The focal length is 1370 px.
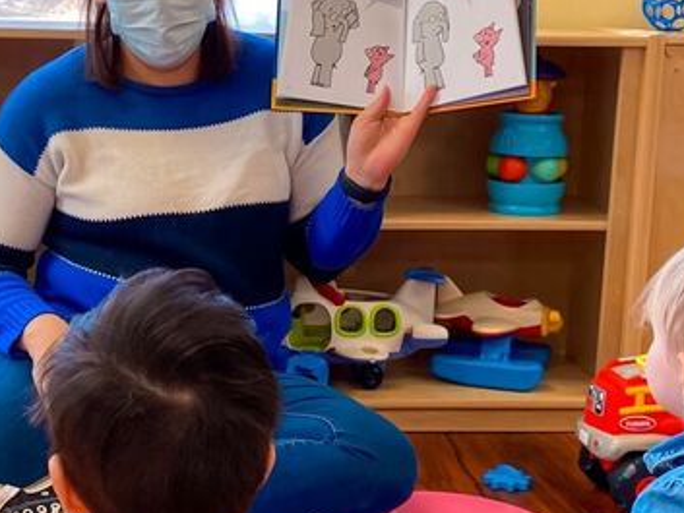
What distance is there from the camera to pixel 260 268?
1.83m

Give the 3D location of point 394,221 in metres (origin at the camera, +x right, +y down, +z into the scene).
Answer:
(0.08, -0.06, 2.26)

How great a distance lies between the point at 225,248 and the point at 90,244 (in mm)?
181

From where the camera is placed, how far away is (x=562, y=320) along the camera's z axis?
259 cm

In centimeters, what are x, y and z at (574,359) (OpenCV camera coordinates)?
(43, 19, 259)

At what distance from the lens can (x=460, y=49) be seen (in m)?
1.71

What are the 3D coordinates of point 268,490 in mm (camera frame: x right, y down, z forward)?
(-91, 289, 1684)

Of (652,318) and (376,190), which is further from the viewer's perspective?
(376,190)

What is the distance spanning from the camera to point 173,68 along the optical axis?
1.80 m

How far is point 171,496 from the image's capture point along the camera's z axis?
2.66ft

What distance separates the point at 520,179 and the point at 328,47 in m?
0.73

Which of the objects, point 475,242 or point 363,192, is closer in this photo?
point 363,192

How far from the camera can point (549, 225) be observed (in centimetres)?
230

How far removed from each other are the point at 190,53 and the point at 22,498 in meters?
0.61

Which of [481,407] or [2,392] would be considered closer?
[2,392]

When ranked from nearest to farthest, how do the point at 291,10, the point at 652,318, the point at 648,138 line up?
the point at 652,318
the point at 291,10
the point at 648,138

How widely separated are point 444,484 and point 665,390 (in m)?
1.01

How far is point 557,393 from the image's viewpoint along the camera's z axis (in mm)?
2368

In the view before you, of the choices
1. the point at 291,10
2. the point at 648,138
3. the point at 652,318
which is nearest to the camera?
the point at 652,318

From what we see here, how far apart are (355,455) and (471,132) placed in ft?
3.28

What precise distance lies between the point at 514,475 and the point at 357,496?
404 millimetres

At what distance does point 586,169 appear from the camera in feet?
8.38

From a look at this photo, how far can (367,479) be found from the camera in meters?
1.74
